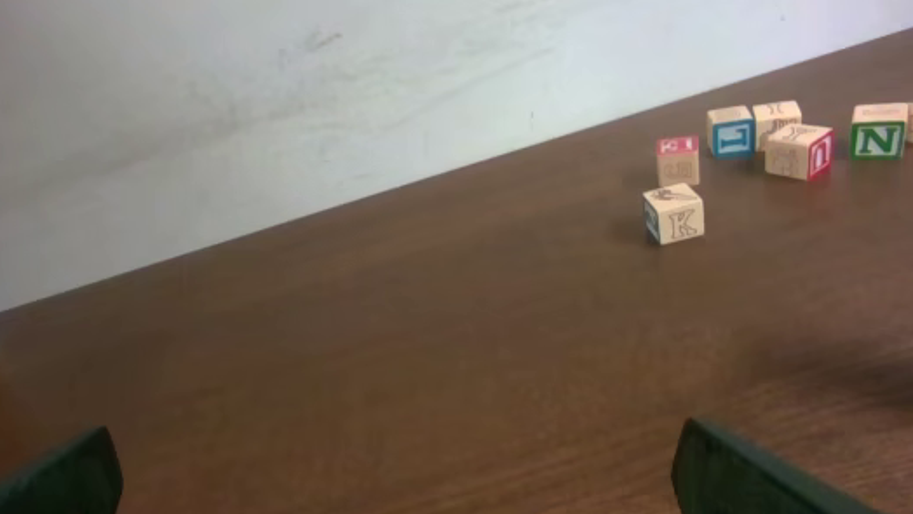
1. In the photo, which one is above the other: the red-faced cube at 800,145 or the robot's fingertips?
the red-faced cube at 800,145
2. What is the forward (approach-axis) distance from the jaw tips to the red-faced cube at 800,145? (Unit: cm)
roughly 32.6 centimeters
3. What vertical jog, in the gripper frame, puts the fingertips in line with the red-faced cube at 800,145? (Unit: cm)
down 3.6 centimeters
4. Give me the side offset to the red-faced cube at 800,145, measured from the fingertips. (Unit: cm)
right 28.8 centimeters
